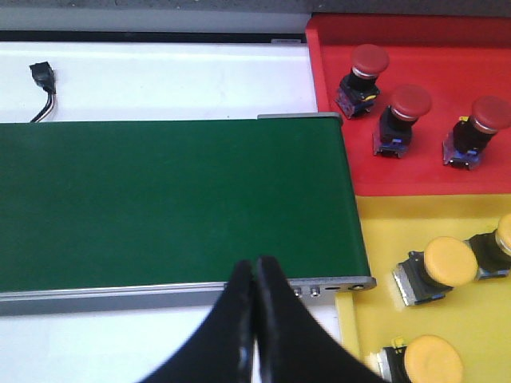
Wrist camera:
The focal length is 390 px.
hand lateral shift for the yellow tray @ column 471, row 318: 18.5 centimeters right
hand lateral shift for the yellow button @ column 432, row 361: 11.3 centimeters right
hand lateral shift for the red button @ column 370, row 59: 11.0 centimeters right
vertical error from the gripper axis to the red button @ column 370, row 59, wrist view: 4.8 centimeters up
remaining stroke from the fingertips to the yellow button @ column 432, row 361: 10.4 centimeters
Cam view up-or-down from the tool axis for the yellow tray: down
